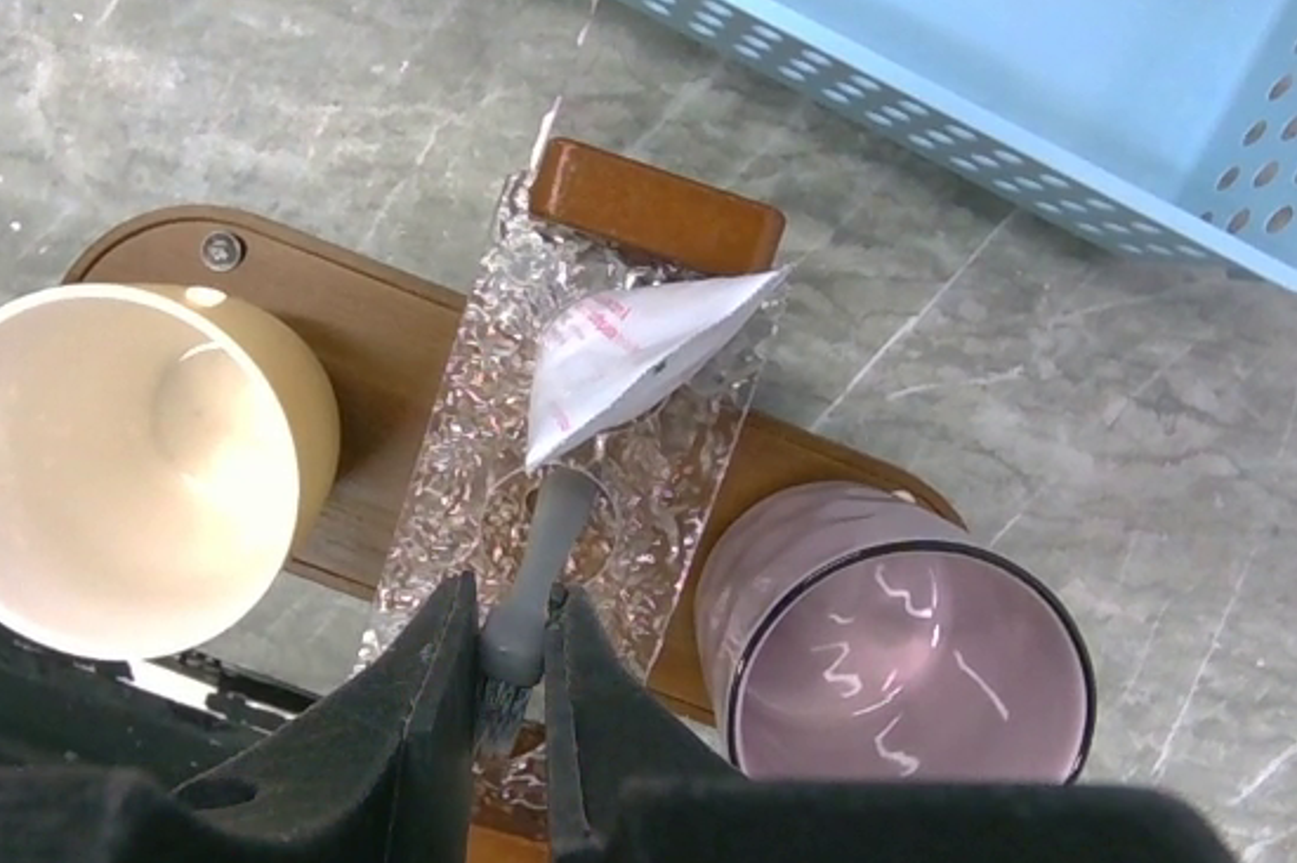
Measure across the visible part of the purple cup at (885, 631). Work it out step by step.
Real span ≈ 9.2 cm
Edges: (698, 629), (1078, 635)
Span in pixels = √((1078 − 698)² + (635 − 629)²) = 380 px
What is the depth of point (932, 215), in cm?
33.4
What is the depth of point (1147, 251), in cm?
30.7
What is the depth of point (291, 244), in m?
0.306
